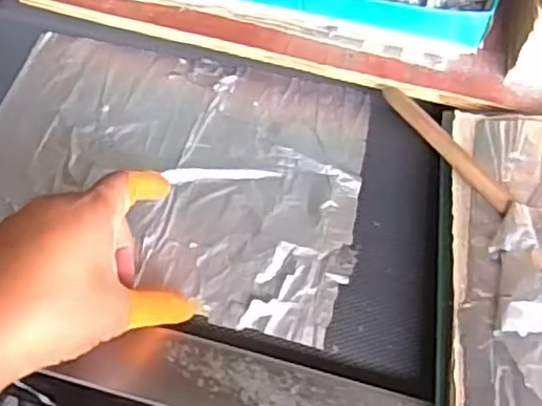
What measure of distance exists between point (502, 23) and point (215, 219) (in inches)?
10.10

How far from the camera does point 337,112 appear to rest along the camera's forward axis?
495 millimetres

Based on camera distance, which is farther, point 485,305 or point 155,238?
point 155,238

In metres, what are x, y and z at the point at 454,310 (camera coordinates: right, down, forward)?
(0.096, 0.055, 0.372)

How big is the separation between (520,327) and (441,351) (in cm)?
4.2

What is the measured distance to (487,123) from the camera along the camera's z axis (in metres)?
0.440

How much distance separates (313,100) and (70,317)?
244 millimetres

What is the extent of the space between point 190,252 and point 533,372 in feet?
0.662

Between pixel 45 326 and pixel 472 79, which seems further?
pixel 472 79

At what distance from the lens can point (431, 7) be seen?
0.475 meters

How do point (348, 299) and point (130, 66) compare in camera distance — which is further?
point (130, 66)

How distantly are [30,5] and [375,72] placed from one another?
0.261 metres

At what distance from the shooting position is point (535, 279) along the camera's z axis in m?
0.369

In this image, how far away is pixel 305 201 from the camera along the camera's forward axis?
0.451m

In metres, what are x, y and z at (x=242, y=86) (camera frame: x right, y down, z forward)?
(-0.021, -0.085, 0.502)

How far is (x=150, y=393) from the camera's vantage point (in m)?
0.380

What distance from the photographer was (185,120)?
48.5 centimetres

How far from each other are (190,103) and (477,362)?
0.258 metres

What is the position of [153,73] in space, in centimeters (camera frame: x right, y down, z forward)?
(-8.6, -9.5, 50.6)

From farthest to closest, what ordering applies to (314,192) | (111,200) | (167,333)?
(314,192) → (167,333) → (111,200)

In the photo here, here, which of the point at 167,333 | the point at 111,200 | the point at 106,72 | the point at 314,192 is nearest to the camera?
the point at 111,200

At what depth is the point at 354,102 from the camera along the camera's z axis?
500mm

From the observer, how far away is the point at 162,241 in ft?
1.423
